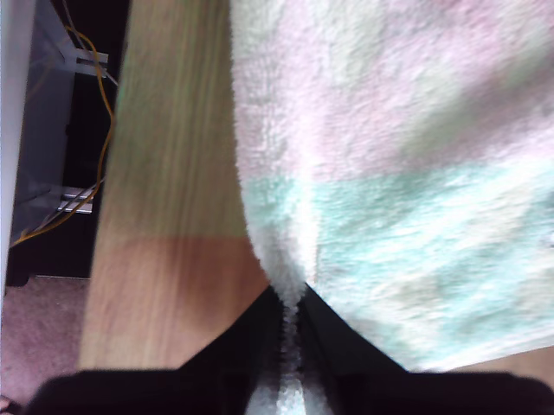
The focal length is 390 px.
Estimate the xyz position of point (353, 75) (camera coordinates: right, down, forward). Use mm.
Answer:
(26, -48, 142)

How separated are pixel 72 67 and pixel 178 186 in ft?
2.226

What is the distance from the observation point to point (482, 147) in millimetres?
151

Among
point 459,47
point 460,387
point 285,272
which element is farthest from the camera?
point 459,47

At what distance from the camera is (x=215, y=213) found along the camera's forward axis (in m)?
0.141

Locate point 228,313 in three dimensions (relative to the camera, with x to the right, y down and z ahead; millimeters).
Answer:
(-20, 39, 146)

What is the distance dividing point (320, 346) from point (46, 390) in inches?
2.08

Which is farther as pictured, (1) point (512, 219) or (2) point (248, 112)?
(1) point (512, 219)

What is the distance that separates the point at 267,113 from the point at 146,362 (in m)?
0.098

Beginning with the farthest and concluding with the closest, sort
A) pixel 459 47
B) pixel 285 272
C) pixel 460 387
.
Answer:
pixel 459 47 → pixel 285 272 → pixel 460 387

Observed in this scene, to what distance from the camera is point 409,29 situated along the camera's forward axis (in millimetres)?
144

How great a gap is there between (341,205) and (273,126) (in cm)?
3.8

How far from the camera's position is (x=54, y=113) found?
65.5 cm

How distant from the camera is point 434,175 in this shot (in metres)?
0.148

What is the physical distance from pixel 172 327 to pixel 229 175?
0.192ft

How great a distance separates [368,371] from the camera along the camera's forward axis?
77 mm

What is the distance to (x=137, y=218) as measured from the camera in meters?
0.135

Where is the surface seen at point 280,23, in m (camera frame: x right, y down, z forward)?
(-0.001, -0.061, 0.128)

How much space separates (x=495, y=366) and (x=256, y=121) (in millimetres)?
148

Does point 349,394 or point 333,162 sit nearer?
point 349,394

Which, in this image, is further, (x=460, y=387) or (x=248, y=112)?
(x=248, y=112)

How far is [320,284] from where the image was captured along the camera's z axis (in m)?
0.145

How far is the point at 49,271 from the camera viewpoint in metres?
0.738
